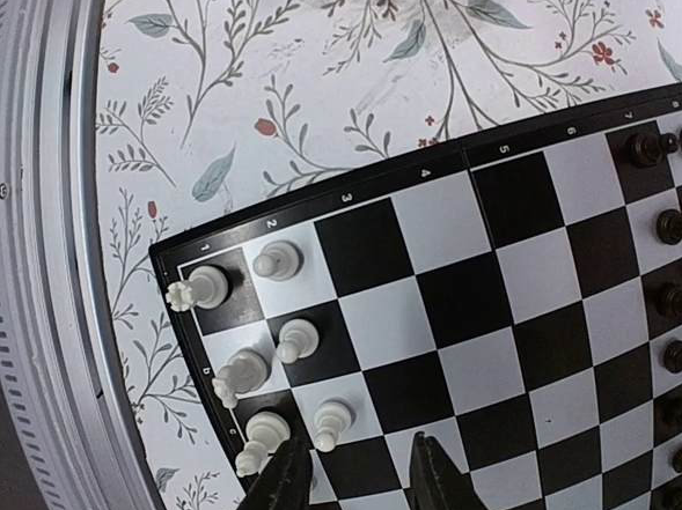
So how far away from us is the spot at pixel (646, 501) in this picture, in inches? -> Depth: 5.6 in.
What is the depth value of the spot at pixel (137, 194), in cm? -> I'd estimate 18.1 cm.
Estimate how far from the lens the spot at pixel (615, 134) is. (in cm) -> It's 13.3 cm away.
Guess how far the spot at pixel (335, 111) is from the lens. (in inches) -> 6.5 in.
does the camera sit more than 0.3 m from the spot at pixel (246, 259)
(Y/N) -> N.
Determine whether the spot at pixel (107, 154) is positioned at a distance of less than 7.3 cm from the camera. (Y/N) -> N.
